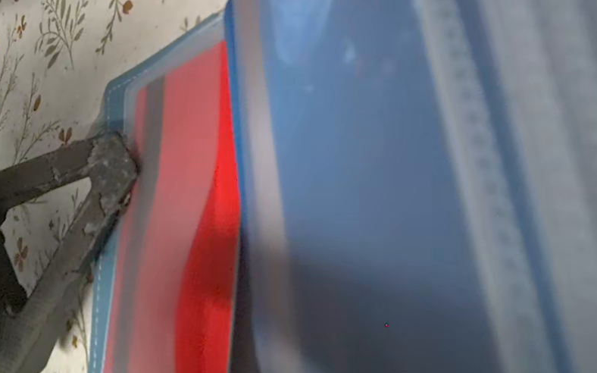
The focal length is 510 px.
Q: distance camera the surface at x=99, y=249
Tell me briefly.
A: Roughly 14.5 cm.
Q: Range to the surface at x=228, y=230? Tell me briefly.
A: Roughly 11.1 cm from the viewpoint.
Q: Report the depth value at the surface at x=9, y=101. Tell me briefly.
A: Somewhere near 23.4 cm.
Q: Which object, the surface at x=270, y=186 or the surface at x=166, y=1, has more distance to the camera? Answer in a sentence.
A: The farther one is the surface at x=166, y=1.
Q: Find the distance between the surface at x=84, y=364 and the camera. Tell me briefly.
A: 16.0 cm.
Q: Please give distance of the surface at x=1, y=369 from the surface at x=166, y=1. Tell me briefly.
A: Estimated: 12.0 cm.
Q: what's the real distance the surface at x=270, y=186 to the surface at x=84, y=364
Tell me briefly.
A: Looks like 10.9 cm.
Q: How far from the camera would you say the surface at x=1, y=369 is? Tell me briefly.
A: 14.4 cm, roughly.
